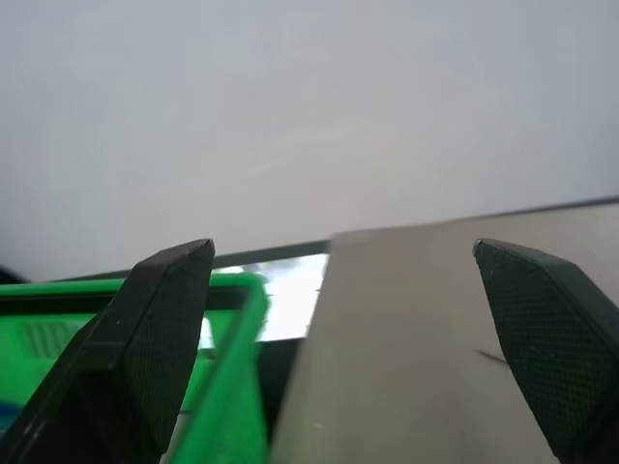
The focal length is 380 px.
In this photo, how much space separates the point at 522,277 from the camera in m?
0.08

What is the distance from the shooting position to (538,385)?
75 mm

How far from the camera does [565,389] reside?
66 millimetres

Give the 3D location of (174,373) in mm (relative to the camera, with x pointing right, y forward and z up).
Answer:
(-26, 74, -27)

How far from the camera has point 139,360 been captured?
0.06 m

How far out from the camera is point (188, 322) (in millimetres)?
81

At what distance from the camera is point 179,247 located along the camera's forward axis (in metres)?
0.09

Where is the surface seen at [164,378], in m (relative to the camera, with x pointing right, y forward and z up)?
(-0.027, 0.070, -0.027)

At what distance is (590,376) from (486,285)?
0.124ft

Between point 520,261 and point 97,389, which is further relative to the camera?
point 520,261

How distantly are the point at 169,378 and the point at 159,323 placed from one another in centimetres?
1.2

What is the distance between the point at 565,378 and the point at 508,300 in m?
0.02

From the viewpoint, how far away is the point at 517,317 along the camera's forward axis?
0.270 feet

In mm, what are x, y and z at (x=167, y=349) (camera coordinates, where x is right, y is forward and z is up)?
(-26, 71, -22)

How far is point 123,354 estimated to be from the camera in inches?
2.24

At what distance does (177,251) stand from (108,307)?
0.02 metres

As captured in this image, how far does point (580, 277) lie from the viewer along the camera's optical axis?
7.0 cm

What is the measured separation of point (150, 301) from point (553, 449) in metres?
0.08
